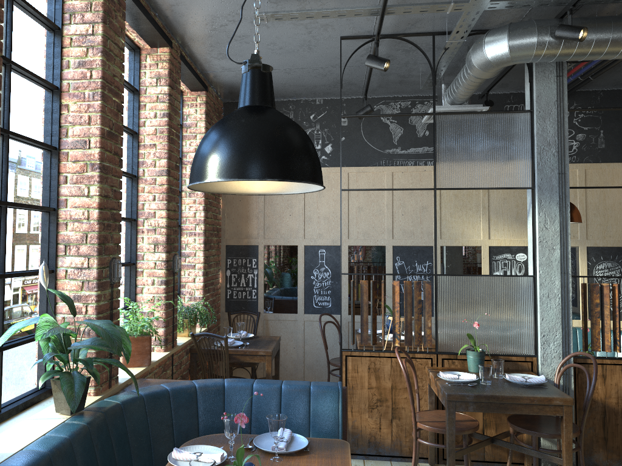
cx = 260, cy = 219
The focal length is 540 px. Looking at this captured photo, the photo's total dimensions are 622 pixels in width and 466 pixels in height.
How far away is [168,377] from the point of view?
4.18m

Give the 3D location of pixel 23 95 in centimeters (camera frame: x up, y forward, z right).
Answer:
(63, 273, -121)

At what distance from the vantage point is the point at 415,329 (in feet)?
13.5

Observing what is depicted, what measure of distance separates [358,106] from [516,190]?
1.92 metres

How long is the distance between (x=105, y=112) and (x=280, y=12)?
54.0 inches

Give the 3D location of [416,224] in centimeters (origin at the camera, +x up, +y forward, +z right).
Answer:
(-6, 586, 172)

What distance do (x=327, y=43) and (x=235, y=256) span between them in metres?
2.65

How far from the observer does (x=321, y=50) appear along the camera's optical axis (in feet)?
15.1

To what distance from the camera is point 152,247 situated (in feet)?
13.7

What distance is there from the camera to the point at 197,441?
268 centimetres

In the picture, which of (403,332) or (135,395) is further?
(403,332)

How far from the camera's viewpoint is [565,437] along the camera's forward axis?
10.6ft

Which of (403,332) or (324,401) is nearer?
(324,401)

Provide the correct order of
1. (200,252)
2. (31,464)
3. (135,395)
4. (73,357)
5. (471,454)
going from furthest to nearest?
(200,252) > (471,454) > (135,395) > (73,357) > (31,464)

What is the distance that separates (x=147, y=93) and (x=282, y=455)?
2908mm

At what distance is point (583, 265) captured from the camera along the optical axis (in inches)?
221

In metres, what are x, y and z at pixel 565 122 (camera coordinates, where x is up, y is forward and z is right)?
(0.72, 4.00, 2.28)

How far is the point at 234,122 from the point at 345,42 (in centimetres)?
288

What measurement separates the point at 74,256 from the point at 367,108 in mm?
3430

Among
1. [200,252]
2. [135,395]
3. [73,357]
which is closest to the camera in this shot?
[73,357]

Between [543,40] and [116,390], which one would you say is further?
[543,40]

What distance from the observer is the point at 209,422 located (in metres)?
3.11

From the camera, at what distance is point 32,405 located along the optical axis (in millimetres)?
2735
